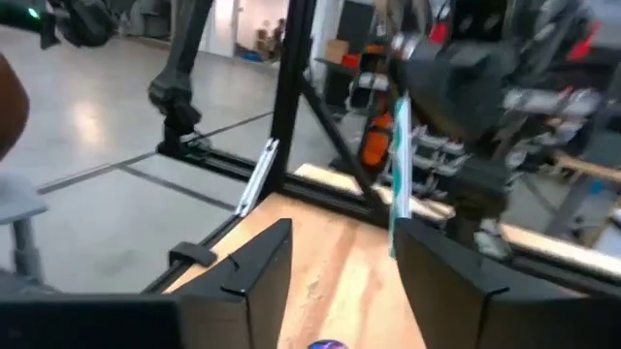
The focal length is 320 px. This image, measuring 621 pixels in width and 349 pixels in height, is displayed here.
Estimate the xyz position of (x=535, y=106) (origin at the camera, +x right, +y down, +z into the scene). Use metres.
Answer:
(0.139, -0.044, 0.193)

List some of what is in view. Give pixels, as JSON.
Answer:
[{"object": "teal strip", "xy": [398, 166]}]

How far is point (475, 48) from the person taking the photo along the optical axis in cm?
20.5

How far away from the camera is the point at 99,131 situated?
2.81 metres

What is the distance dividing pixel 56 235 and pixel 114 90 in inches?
117.96

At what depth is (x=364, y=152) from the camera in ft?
8.61

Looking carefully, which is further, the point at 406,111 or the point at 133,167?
the point at 133,167

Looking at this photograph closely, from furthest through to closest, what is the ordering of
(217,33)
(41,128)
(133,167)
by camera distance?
(217,33) > (41,128) > (133,167)

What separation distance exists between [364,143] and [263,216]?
85.19 inches

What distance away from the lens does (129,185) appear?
83.63 inches

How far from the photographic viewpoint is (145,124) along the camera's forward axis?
3.16 metres

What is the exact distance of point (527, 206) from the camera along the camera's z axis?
9.595 ft

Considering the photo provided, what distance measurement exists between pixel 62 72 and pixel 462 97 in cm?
542.8

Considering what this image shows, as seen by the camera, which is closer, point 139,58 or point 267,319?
point 267,319

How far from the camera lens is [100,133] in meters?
2.77

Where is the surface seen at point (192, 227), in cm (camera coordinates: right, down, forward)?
(-70.8, 30.5, 185.5)

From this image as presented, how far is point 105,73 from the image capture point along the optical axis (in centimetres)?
459.5

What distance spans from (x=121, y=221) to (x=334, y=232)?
167.6cm
